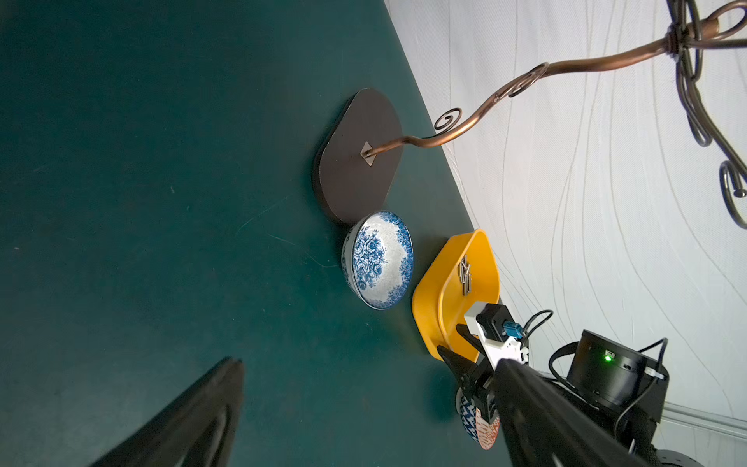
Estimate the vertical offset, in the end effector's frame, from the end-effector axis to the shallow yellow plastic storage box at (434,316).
Down: 20.6 cm
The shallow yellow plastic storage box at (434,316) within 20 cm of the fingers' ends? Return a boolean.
False
